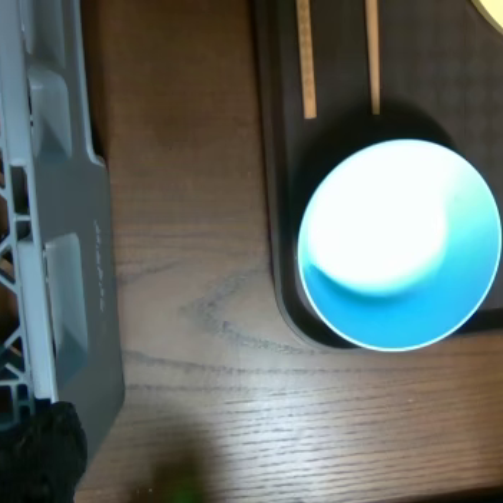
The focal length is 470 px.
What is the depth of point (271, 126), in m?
0.282
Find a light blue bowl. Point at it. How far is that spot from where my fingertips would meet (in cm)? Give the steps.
Where the fingertips would meet: pixel (291, 424), depth ≈ 9.5 cm
Light blue bowl: pixel (397, 320), depth ≈ 29.0 cm
Forward = object depth − fingertip depth = 29.0 − 9.5 = 19.5 cm
Right of the fingertips ≈ 6.4 cm
Down from the fingertips ≈ 0.4 cm
Distance = √(forward² + right² + down²) = √(19.5² + 6.4² + 0.4²) = 20.5 cm
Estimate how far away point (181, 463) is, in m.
0.313
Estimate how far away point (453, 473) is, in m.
0.347
